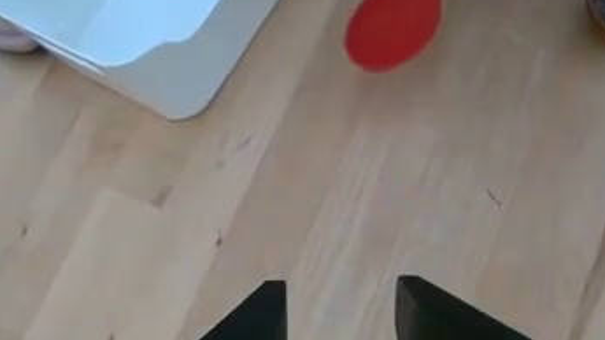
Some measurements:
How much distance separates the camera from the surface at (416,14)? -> 31.5 cm
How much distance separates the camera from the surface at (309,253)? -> 31.5 cm
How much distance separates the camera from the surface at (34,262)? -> 35.4 cm
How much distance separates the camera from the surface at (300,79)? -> 35.8 cm
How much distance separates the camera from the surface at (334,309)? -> 30.0 cm
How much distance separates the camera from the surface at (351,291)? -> 30.1 cm
